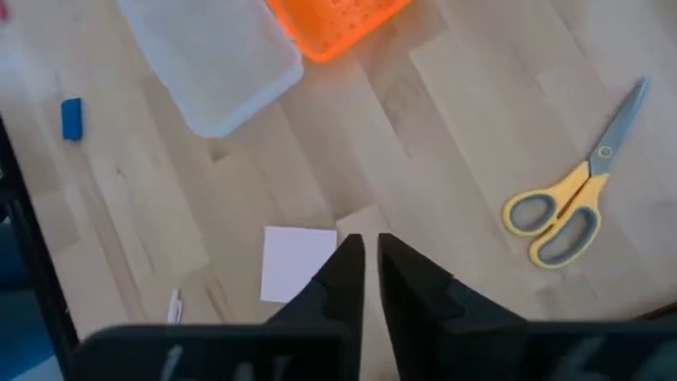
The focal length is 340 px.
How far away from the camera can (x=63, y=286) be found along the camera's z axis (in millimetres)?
396

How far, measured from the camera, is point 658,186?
301 mm

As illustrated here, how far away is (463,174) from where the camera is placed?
329 millimetres

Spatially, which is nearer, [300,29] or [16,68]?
[300,29]

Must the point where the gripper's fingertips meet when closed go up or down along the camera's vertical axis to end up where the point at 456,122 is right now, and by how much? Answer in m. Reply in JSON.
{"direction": "up", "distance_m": 0.085}

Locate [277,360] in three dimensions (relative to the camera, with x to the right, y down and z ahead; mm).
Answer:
(-6, 18, 35)

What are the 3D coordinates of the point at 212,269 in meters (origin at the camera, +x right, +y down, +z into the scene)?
(-0.133, 0.085, 0.366)

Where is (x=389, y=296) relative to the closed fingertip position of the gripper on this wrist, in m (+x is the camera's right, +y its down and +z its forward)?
(0.004, 0.010, -0.017)

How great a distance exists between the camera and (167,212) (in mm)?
379

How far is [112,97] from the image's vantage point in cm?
39.9

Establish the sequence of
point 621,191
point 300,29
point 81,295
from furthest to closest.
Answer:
1. point 81,295
2. point 300,29
3. point 621,191

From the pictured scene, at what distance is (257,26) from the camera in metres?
0.37

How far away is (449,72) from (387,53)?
0.06 metres

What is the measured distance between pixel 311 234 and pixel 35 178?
1.152ft

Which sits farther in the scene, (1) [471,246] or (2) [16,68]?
(2) [16,68]

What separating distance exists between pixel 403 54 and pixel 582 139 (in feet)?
0.61

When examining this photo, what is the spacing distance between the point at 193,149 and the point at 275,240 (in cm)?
13.9

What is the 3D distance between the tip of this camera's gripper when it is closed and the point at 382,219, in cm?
23.3

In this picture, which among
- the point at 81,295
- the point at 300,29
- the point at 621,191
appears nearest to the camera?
the point at 621,191

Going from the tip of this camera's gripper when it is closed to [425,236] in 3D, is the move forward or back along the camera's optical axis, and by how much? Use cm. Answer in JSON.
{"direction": "forward", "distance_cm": 22.2}

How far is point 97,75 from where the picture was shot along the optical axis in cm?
40.4

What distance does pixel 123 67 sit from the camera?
1.310 ft

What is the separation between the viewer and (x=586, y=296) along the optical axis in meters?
0.30

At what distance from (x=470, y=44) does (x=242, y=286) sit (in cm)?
33.6

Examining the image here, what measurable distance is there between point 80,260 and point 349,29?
39.9cm

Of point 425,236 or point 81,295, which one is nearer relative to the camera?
point 425,236

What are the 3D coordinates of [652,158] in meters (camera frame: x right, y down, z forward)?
(0.282, -0.028, 0.303)
